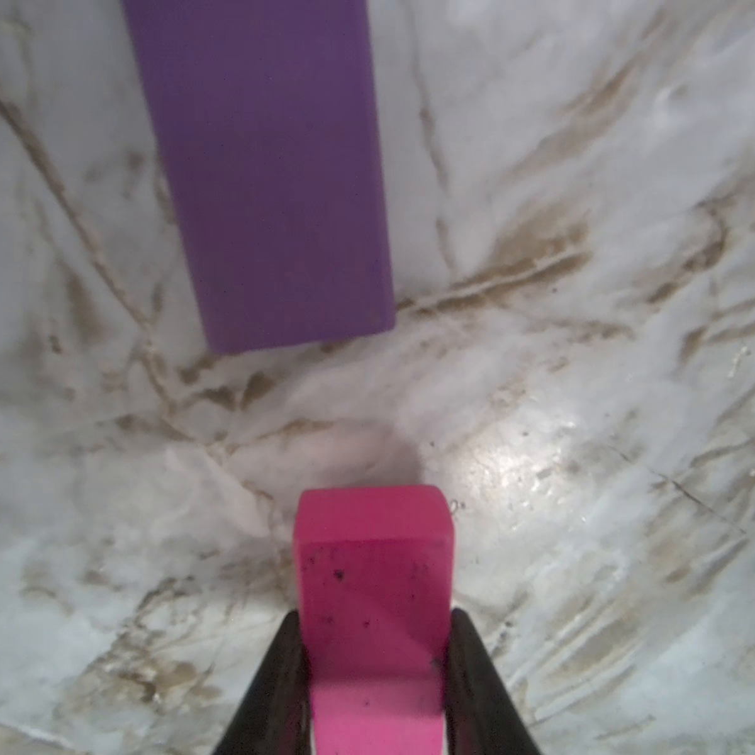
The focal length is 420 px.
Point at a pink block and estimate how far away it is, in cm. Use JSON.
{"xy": [370, 536], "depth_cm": 7.5}
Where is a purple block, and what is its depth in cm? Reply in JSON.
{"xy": [257, 72], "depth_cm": 5.4}
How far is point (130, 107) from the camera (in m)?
0.066
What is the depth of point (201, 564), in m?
0.097
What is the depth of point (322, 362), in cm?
8.2
